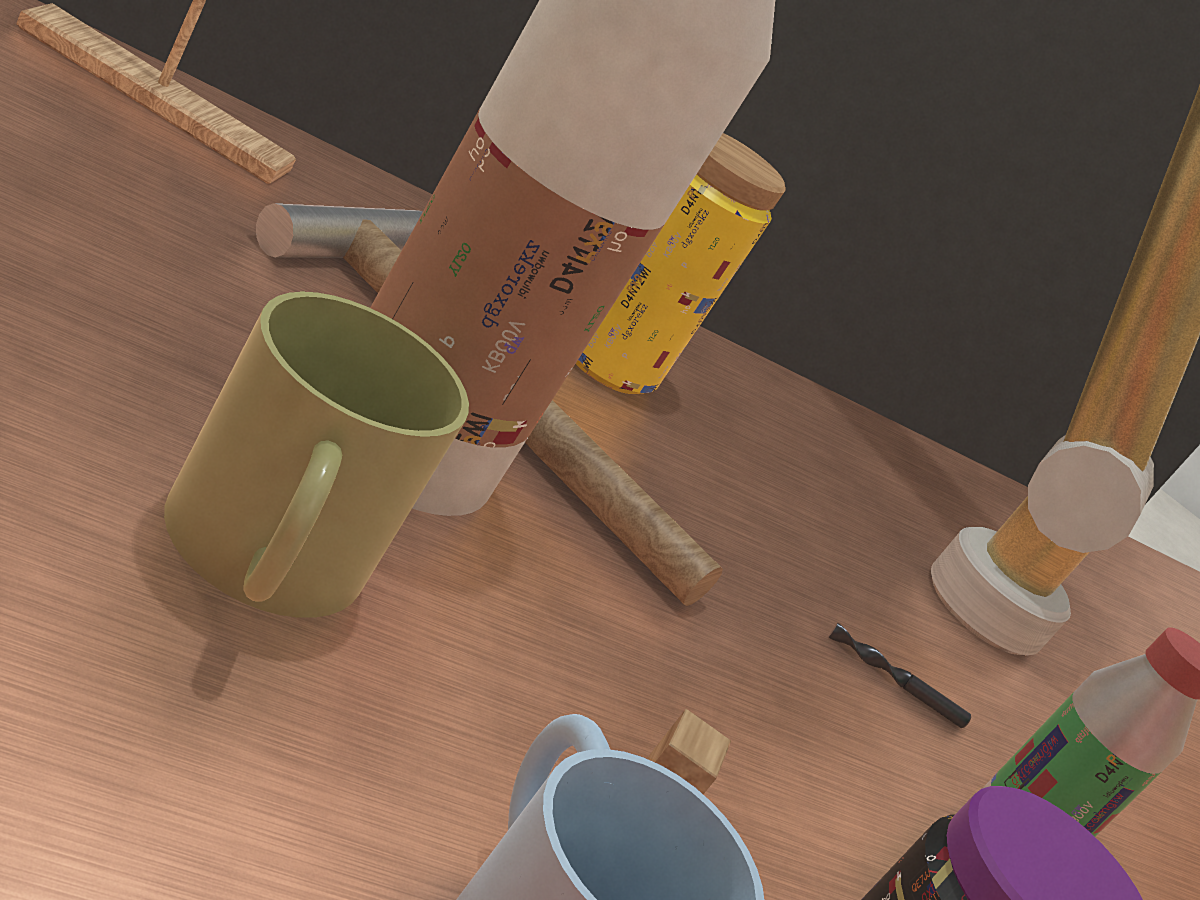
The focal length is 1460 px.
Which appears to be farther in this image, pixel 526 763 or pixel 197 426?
pixel 197 426

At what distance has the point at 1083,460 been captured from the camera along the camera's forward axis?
2.578 feet

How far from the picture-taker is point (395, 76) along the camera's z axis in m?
1.145

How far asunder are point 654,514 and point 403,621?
16.3 centimetres

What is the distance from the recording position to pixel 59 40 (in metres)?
0.791

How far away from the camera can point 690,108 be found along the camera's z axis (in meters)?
0.544

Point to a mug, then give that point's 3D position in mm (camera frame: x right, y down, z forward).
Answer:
(320, 443), at (-93, -2, 485)

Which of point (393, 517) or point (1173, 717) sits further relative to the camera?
point (1173, 717)

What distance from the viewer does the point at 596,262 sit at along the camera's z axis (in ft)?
1.886

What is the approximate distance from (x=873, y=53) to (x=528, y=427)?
66.8 cm

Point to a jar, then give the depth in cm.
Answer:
(684, 269), 78.8 cm

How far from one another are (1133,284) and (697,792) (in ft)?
1.504

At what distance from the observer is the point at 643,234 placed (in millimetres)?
580

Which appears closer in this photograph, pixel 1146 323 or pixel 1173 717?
pixel 1173 717

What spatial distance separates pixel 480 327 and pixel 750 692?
20.8cm

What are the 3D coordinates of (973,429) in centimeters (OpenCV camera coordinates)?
(35.2, -1.9, 137.5)

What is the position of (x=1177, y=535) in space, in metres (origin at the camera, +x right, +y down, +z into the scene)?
(1.364, 0.202, 3.445)

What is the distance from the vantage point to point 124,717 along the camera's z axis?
0.451m

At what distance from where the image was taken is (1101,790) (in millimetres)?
632
